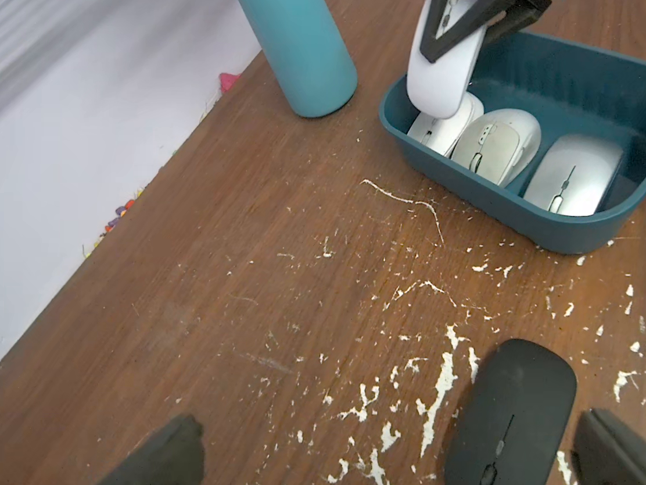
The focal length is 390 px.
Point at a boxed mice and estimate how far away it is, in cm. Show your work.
Location: (496, 143)
Edge pixels: (469, 125), (531, 159)
Apparent span = √((531 - 469)² + (159 - 125)²) = 71 px
True span ≈ 6.2 cm
Depth = focal length × true span / apparent span = 390 × 6.2 / 71 = 34.1 cm
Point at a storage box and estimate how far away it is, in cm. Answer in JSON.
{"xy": [571, 234], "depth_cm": 27.5}
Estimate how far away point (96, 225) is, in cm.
53.4
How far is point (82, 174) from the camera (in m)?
0.51
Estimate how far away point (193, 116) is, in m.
0.62
